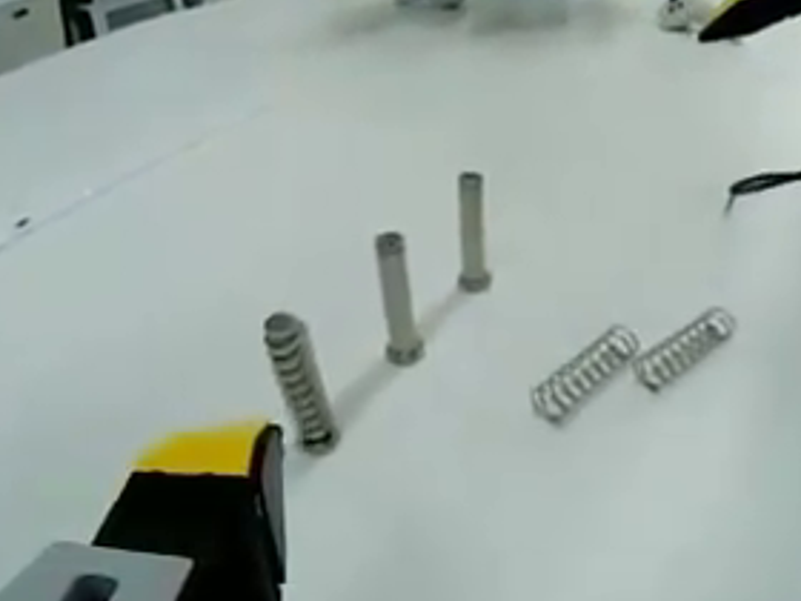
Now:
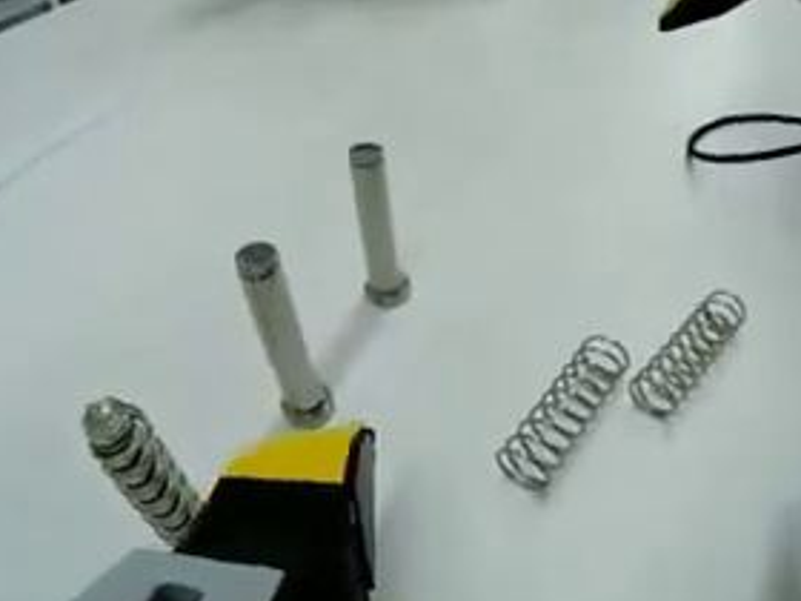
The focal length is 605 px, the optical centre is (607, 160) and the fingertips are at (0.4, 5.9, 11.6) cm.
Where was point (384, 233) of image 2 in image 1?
[477, 243]
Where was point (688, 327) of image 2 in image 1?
[690, 328]
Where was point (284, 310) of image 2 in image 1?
[401, 281]
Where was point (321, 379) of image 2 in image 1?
[419, 335]
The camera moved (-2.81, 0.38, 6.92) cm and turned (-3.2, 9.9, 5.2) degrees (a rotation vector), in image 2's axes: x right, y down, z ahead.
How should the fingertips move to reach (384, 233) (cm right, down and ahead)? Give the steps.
Same point in image 1: (477, 243)
Lens distortion: too large to triangulate
Depth ≈ 18.9 cm
Right of the camera ≈ -7.3 cm
Down from the camera ≈ 2.4 cm
From the fingertips = (right, down, depth) - fingertips = (-7.3, 2.4, 18.9) - (0.4, 5.9, 11.6) = (-7.7, -3.5, 7.3) cm
Would closing now pinch that exact spot? no
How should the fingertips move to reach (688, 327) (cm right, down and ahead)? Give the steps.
Same point in image 1: (690, 328)
Lens distortion: small
Corrected for the turn = (690, 328) rotated by (3.2, -9.9, -5.2) degrees = (598, 287)
Parallax in x = 598 - 688 = -90 px
Pixels from centre = 598 - 607 = -9 px
Depth = (focal length * move right - pixels from centre * move ahead) / parallax = (605 * (-2.81) - (-9) * 6.92) / (-90) = (-1700.05 - (-62.28)) / (-90) = -1637.77 / (-90) = 18.2 cm
Right of the camera ≈ 2.5 cm
Down from the camera ≈ 5.2 cm
From the fingertips = (right, down, depth) - fingertips = (2.5, 5.2, 18.2) - (0.4, 5.9, 11.6) = (2.1, -0.7, 6.6) cm
Would closing now pinch that exact spot? no
